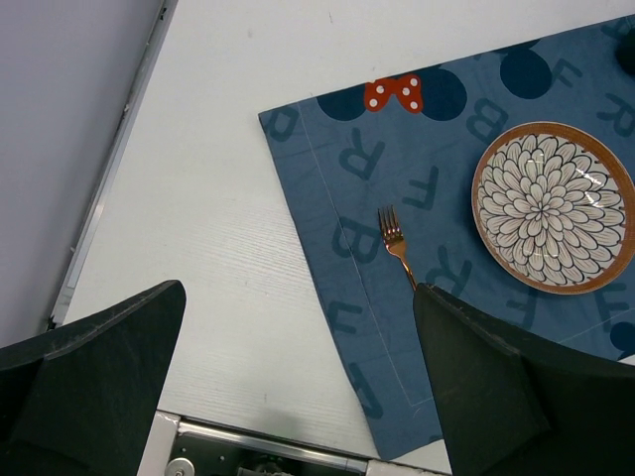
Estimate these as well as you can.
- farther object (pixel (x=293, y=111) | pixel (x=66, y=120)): Pixel (x=293, y=111).
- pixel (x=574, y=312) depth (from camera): 44.7 centimetres.
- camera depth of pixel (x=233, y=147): 45.5 centimetres.
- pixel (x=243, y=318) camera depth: 42.3 centimetres.
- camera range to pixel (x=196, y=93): 46.4 centimetres.
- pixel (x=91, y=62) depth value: 41.3 centimetres.
